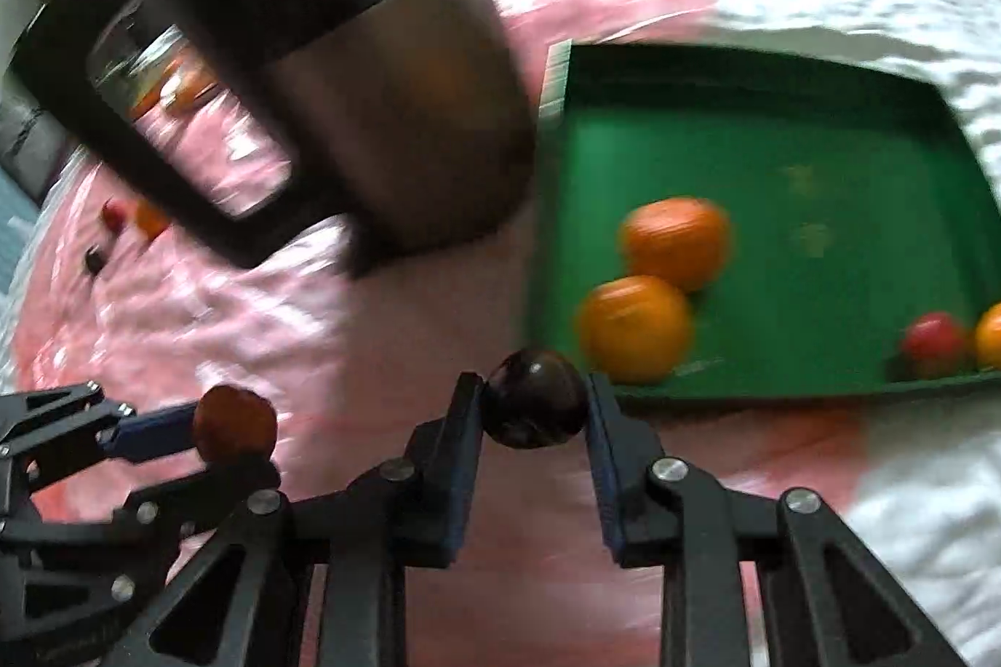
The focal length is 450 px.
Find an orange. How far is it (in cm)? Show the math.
Pixel: (635, 326)
Edges: (579, 337), (692, 324)
Span in pixels = sqrt((692 - 579)^2 + (337 - 324)^2) = 114 px
Real span ≈ 4.6 cm
Distance from the camera = focal length * real span / span in pixels = 450 * 4.6 / 114 = 18.2 cm
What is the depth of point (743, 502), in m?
0.070
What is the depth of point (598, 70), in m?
0.278
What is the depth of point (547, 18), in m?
0.296
